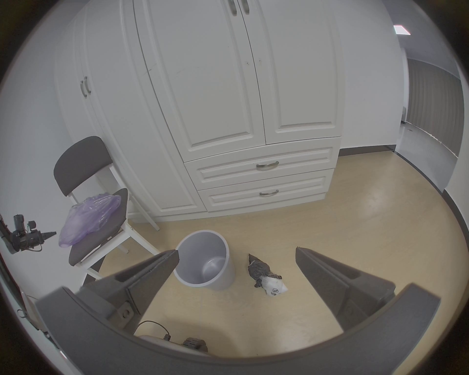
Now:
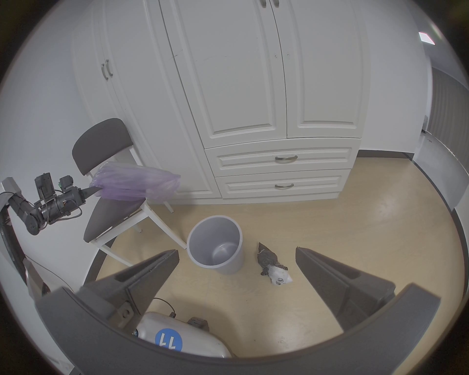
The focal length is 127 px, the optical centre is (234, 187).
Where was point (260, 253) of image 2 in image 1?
[251, 265]
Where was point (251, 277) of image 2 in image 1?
[245, 291]
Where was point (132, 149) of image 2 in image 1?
[112, 167]
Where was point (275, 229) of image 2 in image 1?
[264, 238]
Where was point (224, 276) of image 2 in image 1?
[216, 293]
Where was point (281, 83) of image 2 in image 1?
[255, 90]
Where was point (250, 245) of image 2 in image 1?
[240, 257]
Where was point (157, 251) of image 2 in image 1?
hidden
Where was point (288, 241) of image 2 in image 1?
[279, 249]
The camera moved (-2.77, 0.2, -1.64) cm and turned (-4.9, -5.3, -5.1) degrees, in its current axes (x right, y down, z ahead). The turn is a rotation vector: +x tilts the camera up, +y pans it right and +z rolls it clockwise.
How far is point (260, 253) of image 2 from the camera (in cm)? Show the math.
Match in image 1: (251, 265)
Lens distortion: too large to triangulate
Depth ≈ 51.7 cm
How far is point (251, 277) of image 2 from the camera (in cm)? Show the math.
Match in image 1: (245, 291)
Lens distortion: too large to triangulate
Depth ≈ 52.7 cm
